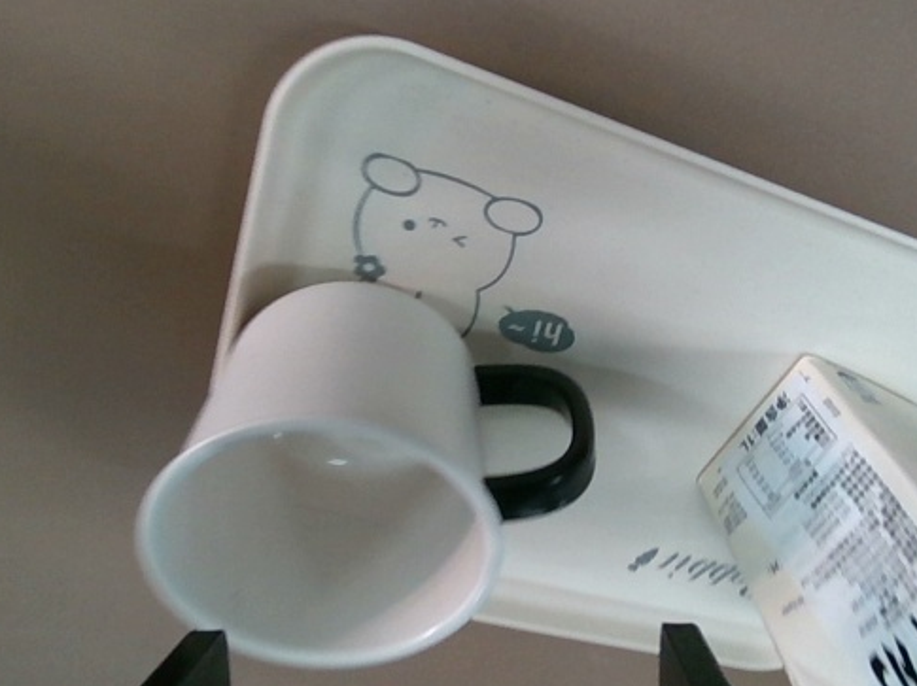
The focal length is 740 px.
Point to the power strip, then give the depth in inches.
I don't see any power strip in this image.
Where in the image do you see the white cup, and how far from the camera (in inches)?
<329, 492>, 10.9 inches
